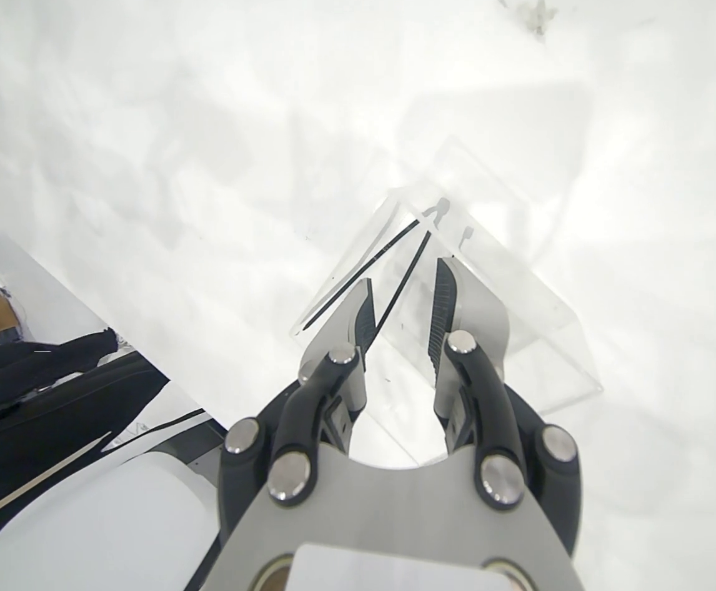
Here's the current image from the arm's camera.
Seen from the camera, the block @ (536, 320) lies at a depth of 0.12 meters.
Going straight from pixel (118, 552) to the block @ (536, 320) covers 0.44 meters.
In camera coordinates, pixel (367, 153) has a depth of 0.13 meters.
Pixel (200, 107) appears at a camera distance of 0.17 meters.
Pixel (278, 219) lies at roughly 0.18 meters from the camera.
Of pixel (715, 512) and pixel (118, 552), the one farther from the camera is pixel (118, 552).
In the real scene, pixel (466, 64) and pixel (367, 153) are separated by 0.05 meters, point to point.
